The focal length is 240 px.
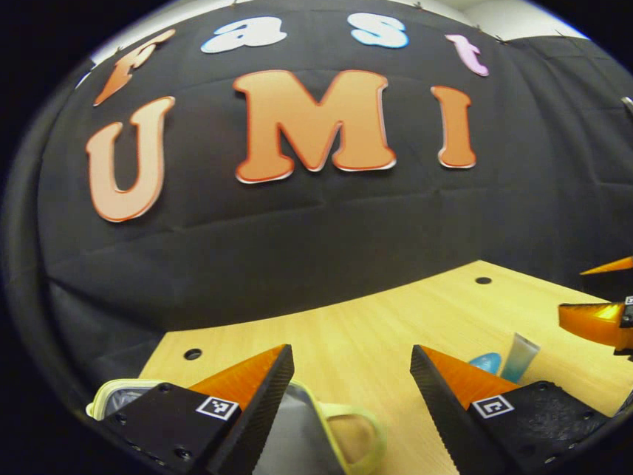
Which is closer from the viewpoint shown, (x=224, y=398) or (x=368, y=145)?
(x=224, y=398)

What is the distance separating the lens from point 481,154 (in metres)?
0.609

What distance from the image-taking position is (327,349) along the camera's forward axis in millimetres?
464

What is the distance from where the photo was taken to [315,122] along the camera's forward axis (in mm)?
476

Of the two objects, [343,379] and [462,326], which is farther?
[462,326]

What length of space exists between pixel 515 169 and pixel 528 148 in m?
0.137

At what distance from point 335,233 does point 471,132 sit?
0.586 metres

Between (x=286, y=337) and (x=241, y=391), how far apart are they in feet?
1.654

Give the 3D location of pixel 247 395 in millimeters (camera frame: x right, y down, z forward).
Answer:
(-33, 75, 77)

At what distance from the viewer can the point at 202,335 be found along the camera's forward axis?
22.69 inches

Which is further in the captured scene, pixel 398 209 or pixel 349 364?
pixel 398 209

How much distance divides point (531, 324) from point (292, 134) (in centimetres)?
71.9

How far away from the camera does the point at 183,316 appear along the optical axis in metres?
0.579

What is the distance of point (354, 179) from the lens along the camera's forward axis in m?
0.548

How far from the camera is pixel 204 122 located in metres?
0.432

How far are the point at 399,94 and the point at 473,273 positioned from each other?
0.679m

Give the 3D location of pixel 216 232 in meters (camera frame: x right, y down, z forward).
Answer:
(-0.235, -0.016, 0.518)

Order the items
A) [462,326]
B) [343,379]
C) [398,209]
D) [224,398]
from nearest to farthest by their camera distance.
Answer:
[224,398], [343,379], [462,326], [398,209]

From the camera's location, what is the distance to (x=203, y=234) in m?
0.514

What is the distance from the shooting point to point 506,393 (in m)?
0.049

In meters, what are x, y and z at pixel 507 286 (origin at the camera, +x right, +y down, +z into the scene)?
(0.558, 0.160, 0.516)

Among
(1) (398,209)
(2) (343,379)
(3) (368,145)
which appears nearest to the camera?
(2) (343,379)

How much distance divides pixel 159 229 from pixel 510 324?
2.801 feet
